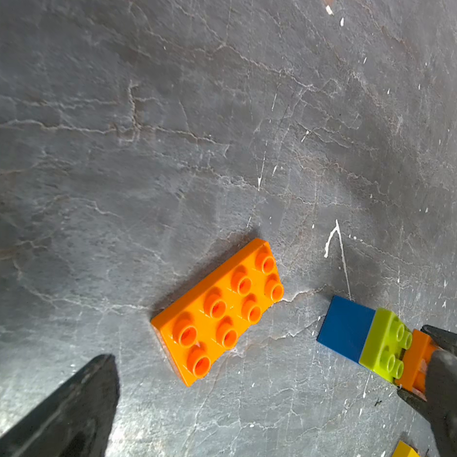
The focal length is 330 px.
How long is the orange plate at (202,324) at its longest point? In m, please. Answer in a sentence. In the real world, the longest dimension of the orange plate at (202,324) is about 0.06 m.
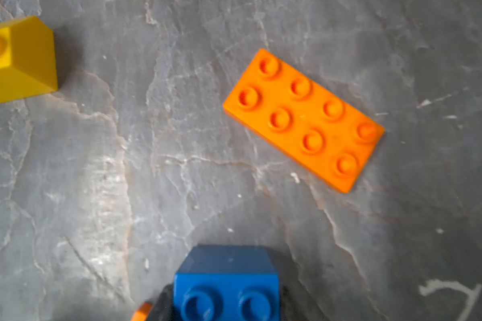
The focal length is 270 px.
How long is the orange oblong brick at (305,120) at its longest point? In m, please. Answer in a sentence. In the real world, the longest dimension of the orange oblong brick at (305,120) is about 0.06 m.
